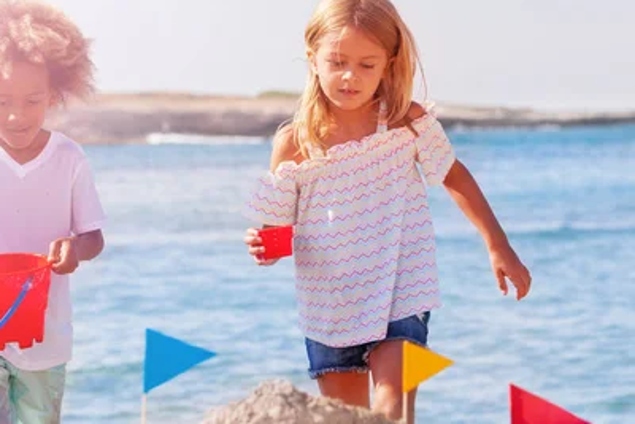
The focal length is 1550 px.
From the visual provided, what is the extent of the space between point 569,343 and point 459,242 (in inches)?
213

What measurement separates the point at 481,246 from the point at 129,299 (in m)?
4.03

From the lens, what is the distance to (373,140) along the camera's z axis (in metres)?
3.91

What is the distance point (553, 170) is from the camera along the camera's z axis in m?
24.7

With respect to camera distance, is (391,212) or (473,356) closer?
(391,212)

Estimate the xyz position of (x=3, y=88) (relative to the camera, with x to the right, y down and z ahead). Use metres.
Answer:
(-0.81, -0.32, 4.00)

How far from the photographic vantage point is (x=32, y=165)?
13.1 ft

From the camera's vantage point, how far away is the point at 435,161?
12.9ft

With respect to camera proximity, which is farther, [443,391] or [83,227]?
[443,391]

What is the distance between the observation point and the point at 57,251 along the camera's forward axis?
376 cm

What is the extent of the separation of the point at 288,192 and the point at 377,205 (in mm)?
224

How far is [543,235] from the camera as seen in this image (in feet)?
48.0

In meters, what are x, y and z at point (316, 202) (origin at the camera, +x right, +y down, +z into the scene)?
(0.00, -0.02, 3.88)

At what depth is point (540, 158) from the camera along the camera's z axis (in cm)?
2844

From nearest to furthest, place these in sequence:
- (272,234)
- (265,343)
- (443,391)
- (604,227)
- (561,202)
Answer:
(272,234)
(443,391)
(265,343)
(604,227)
(561,202)

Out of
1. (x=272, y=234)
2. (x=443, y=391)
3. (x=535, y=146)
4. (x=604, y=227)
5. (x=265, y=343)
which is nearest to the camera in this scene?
(x=272, y=234)

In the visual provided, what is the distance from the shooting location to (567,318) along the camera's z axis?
9.34 meters

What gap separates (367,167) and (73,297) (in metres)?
6.72

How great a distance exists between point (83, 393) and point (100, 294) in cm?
341

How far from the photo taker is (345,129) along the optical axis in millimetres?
3955

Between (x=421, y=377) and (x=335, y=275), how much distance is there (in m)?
1.00

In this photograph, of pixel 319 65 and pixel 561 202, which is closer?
pixel 319 65

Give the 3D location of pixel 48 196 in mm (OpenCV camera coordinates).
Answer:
(-692, -41, 3989)
